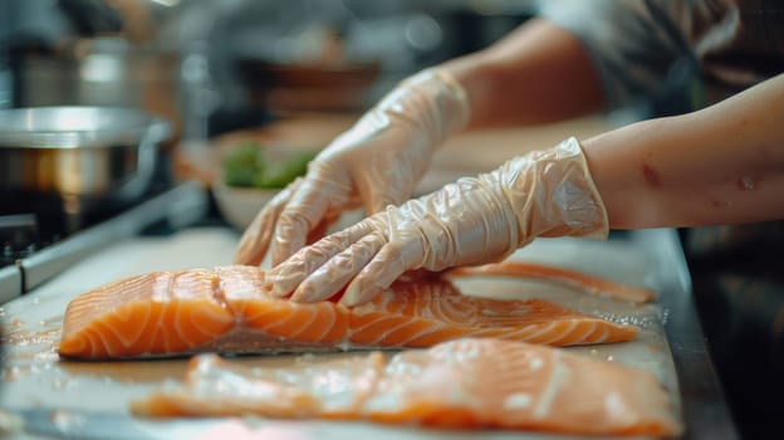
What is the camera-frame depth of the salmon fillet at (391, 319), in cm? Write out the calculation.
Edges: (65, 315), (650, 301)
Actual size parallel to the image plane ≈ 36.9 cm
Size in pixels = sqrt((650 - 65)^2 + (315 - 301)^2) = 585 px
Focal length ≈ 1470 px
Distance = focal length * actual size / size in pixels = 1470 * 36.9 / 585 = 92.7 cm
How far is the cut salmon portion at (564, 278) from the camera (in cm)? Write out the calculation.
Edges: (455, 269), (654, 298)
Actual size parallel to the image plane ≈ 15.0 cm
Size in pixels = sqrt((654 - 455)^2 + (298 - 269)^2) = 201 px
Distance = focal length * actual size / size in pixels = 1470 * 15.0 / 201 = 109.7 cm
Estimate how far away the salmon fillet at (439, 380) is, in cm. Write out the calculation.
Edges: (131, 404), (681, 428)
Actual size parallel to the image plane ≈ 31.3 cm
Size in pixels = sqrt((681 - 131)^2 + (428 - 404)^2) = 551 px
Distance = focal length * actual size / size in pixels = 1470 * 31.3 / 551 = 83.5 cm
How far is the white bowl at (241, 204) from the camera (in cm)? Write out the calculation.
Edges: (213, 182), (276, 194)
Actual size parallel to the image plane ≈ 5.3 cm
Size in pixels = sqrt((276 - 213)^2 + (194 - 182)^2) = 64 px
Distance = focal length * actual size / size in pixels = 1470 * 5.3 / 64 = 121.7 cm
